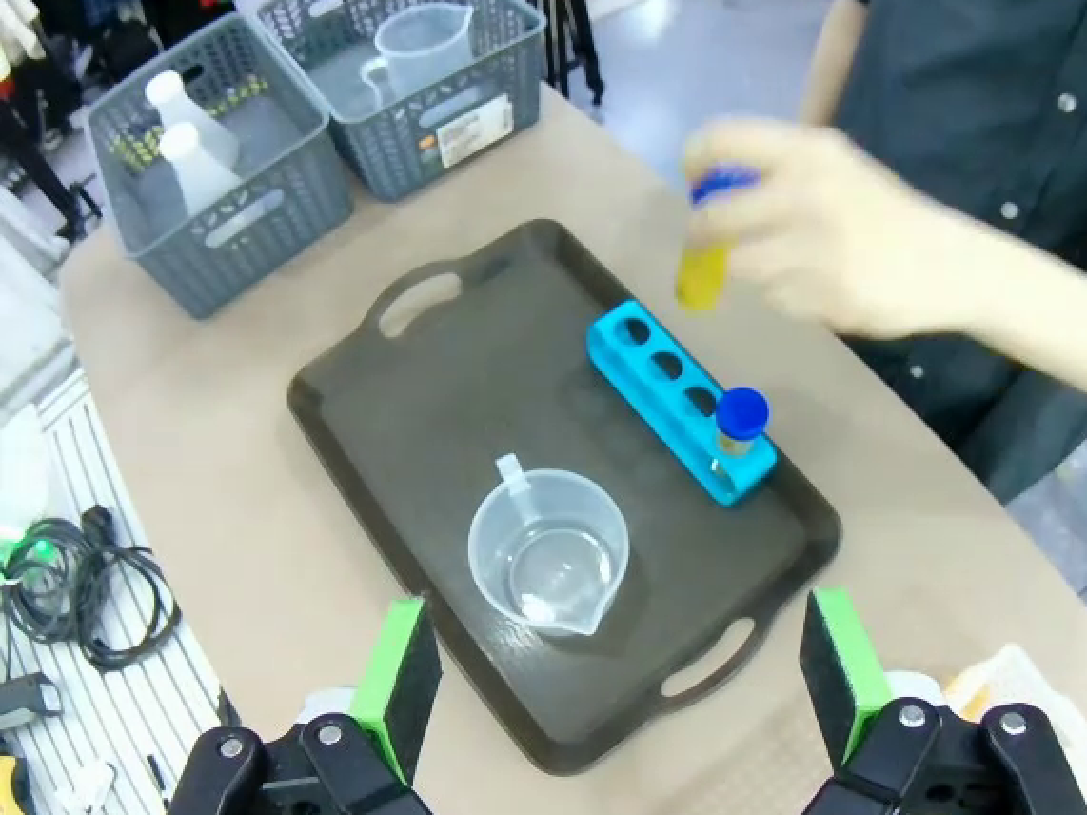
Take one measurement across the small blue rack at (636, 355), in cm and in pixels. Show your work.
Actual span ≈ 17.1 cm
Edges: (601, 319), (755, 484)
Span in the image = sqrt((755 - 601)^2 + (484 - 319)^2) = 226 px
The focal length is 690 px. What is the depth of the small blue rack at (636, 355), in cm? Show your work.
Distance from the camera = focal length * actual span / span in the image = 690 * 17.1 / 226 = 52.2 cm
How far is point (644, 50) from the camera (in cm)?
207.2
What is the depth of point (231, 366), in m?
0.58
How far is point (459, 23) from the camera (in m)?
0.62
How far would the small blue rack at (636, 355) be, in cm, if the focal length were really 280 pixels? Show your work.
Distance from the camera = focal length * actual span / span in the image = 280 * 17.1 / 226 = 21.2 cm
